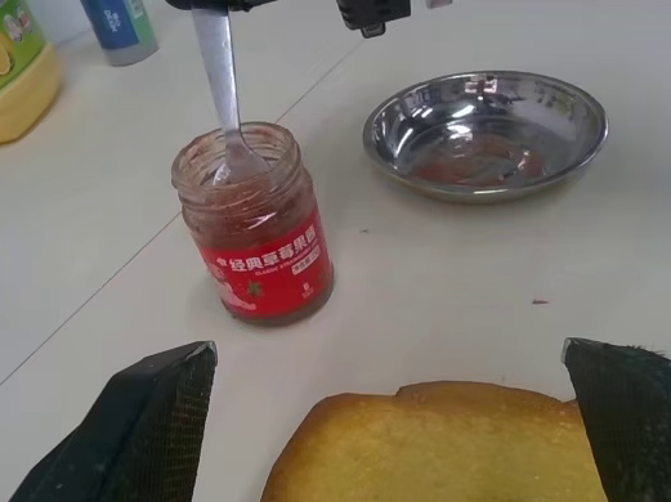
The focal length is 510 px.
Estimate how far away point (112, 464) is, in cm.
6.1
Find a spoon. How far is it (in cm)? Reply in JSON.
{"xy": [222, 90], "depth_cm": 20.0}
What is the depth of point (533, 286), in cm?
24.6
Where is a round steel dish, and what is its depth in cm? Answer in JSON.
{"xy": [488, 133], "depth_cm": 33.0}
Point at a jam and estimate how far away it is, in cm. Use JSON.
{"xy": [254, 224], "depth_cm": 20.8}
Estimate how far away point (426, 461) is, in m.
0.168
